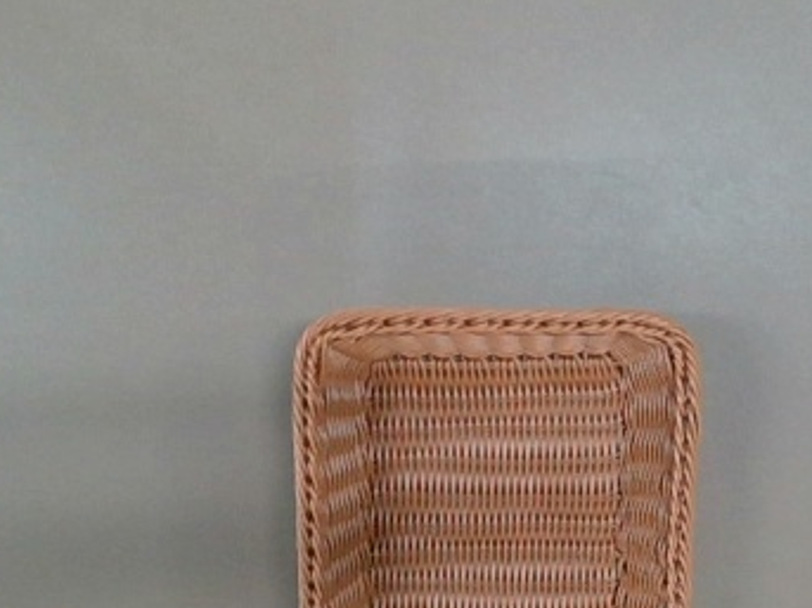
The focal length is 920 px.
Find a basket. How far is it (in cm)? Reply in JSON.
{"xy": [495, 460], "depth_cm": 61.0}
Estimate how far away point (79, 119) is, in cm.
57.1
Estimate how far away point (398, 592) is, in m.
0.624
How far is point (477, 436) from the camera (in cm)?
60.7
